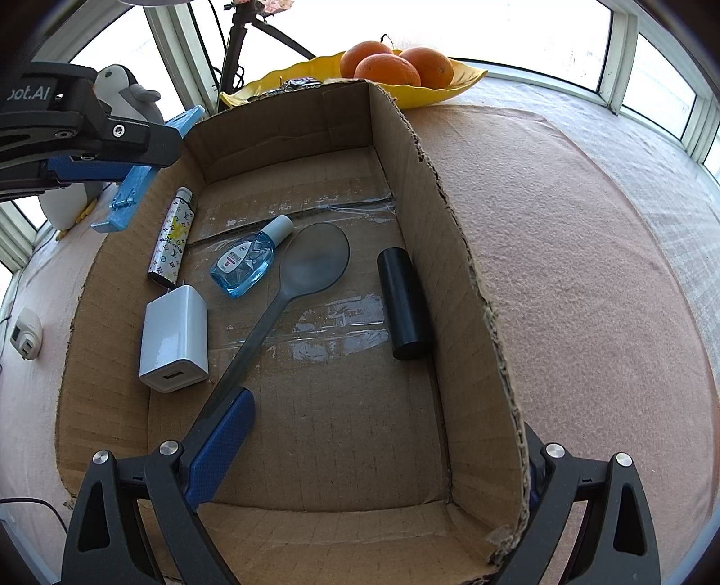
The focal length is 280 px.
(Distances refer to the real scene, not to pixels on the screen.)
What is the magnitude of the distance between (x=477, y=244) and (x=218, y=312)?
151 millimetres

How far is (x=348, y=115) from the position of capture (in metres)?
0.173

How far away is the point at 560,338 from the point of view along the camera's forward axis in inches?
4.61

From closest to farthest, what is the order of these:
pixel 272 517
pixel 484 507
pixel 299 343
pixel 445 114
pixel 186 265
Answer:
1. pixel 484 507
2. pixel 272 517
3. pixel 299 343
4. pixel 186 265
5. pixel 445 114

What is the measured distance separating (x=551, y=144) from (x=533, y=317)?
0.227 m

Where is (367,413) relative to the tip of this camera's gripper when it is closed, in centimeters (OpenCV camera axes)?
(0.2, 0.5, -2.1)

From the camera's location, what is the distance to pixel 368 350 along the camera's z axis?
121mm

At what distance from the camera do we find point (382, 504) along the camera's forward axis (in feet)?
0.298

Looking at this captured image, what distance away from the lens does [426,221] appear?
0.342 ft

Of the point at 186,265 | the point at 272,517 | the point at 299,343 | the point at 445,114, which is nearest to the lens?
the point at 272,517

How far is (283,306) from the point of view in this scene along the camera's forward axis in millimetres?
134

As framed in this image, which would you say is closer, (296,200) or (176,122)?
(176,122)

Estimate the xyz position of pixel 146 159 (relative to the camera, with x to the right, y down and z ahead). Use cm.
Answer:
(-8.5, -6.1, 7.4)

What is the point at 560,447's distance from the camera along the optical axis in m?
0.062

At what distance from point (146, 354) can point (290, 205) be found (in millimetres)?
127

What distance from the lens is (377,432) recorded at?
104mm

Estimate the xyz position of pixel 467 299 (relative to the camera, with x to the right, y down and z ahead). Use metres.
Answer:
(0.031, -0.004, 0.075)

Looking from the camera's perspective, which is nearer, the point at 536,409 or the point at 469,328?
the point at 469,328

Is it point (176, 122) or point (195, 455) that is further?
point (176, 122)

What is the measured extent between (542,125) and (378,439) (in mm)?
366

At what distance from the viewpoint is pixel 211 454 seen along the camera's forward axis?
2.79 inches

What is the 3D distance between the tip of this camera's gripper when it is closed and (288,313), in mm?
51

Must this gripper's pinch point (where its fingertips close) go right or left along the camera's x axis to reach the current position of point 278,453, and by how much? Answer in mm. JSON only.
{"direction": "left", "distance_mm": 36}

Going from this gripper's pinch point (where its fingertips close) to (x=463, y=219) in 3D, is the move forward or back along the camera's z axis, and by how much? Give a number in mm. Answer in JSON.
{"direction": "forward", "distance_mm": 27}

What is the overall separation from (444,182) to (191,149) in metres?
0.205

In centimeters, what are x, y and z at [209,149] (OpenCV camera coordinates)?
(-12.5, -13.6, 17.7)

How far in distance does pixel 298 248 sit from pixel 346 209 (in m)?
0.041
